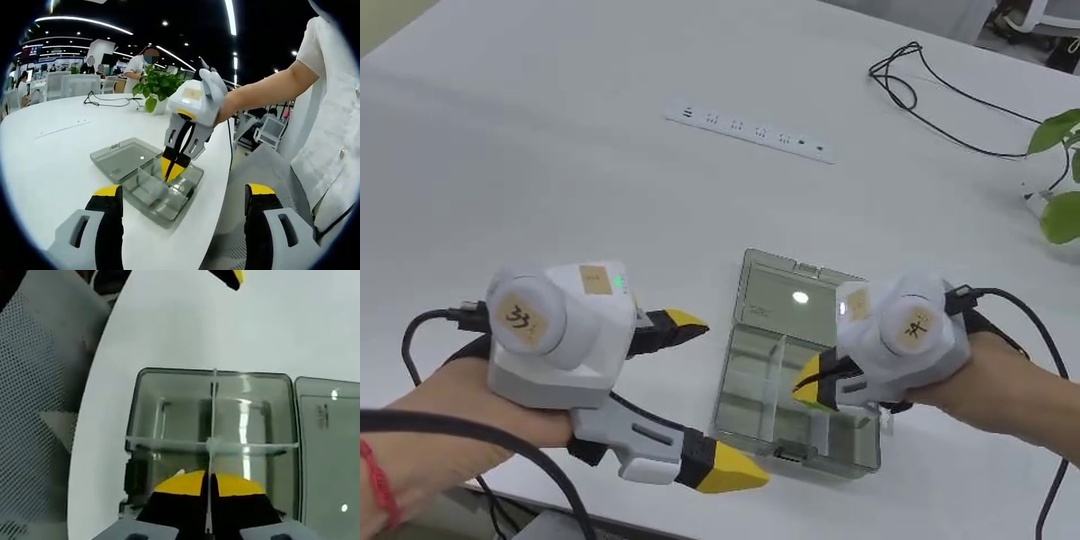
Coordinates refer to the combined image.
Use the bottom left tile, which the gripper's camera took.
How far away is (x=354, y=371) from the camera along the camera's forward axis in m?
0.17

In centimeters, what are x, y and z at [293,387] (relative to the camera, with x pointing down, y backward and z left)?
(-1.2, -13.7, -8.5)

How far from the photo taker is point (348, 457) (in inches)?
4.97

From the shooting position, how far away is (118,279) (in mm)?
787

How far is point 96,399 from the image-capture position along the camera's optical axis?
0.664 feet

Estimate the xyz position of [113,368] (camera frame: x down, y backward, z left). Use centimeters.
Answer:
(-3.8, -21.2, 7.3)

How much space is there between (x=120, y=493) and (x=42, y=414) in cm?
11.8

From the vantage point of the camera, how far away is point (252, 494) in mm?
85

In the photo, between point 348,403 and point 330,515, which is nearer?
point 330,515

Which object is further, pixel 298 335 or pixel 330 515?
pixel 298 335

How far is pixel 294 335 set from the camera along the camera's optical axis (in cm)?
19.9

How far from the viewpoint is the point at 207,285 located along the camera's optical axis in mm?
243

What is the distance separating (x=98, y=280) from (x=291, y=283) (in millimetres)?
964

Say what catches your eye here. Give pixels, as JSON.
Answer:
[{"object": "clear divider", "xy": [214, 412]}]

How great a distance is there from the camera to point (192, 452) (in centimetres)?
17.2

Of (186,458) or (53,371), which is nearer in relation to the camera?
(186,458)

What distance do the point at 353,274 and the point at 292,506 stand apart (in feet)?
1.48

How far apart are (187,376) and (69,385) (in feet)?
0.50
